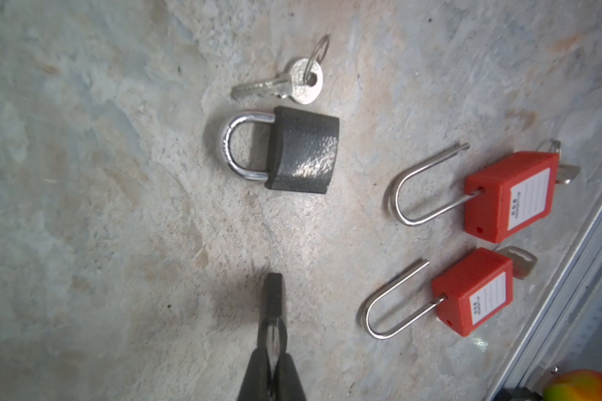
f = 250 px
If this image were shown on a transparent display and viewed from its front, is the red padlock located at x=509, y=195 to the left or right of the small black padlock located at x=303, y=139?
right
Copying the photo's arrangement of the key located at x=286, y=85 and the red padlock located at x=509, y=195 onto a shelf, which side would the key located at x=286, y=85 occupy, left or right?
left
